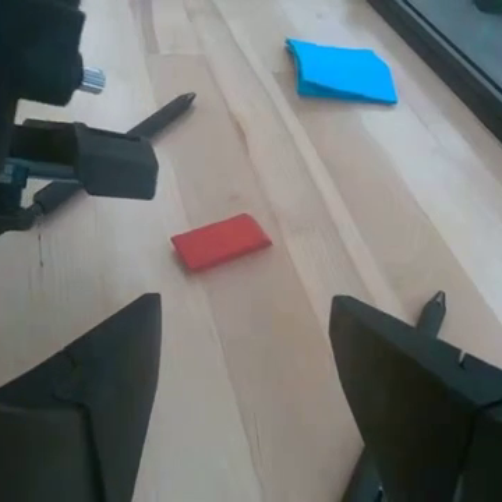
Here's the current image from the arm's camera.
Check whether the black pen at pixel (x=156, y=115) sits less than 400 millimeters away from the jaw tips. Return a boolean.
True

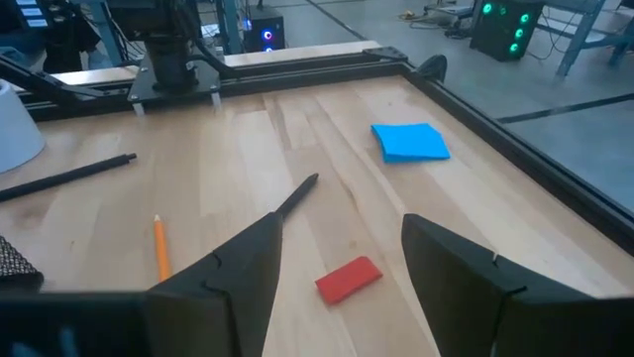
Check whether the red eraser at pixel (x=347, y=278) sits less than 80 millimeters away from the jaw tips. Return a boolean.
False

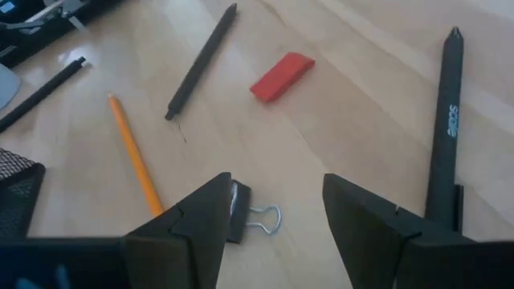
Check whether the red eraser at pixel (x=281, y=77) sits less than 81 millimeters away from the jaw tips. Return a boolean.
False

